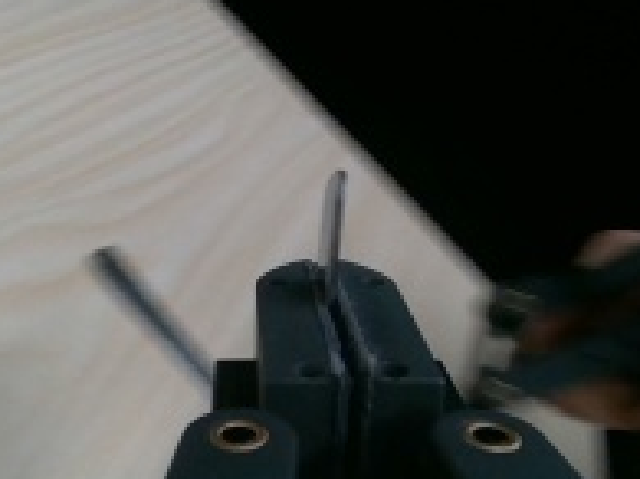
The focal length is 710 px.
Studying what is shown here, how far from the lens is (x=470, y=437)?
0.235 feet

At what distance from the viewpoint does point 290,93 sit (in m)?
0.398

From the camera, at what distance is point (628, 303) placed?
0.186 meters

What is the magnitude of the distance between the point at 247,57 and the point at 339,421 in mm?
334

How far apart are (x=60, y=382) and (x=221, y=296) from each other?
7.8 centimetres

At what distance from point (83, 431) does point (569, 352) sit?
0.397 feet

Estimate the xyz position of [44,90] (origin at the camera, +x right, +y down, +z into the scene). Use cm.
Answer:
(-9.7, -5.3, 24.6)

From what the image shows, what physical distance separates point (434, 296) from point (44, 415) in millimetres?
233

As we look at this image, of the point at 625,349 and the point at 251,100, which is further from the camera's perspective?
the point at 251,100

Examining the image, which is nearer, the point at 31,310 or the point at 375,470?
the point at 375,470

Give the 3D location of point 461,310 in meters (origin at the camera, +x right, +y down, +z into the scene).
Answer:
(0.072, 0.037, 0.376)

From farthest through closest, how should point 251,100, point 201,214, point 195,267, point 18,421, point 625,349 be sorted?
point 251,100 > point 201,214 > point 195,267 > point 625,349 > point 18,421

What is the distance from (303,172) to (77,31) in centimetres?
12.2

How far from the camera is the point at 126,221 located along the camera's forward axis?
0.762 feet

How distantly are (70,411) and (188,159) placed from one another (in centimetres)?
13.6

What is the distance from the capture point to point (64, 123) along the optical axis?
24.1 centimetres

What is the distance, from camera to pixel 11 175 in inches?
8.16

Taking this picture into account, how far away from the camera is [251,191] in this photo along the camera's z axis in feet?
0.988

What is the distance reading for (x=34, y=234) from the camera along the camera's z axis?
0.199m

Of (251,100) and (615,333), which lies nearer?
(615,333)

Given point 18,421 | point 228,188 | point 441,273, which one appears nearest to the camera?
point 18,421

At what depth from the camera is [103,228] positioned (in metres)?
0.221

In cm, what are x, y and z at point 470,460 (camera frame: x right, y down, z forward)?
(1.4, 2.1, 6.7)
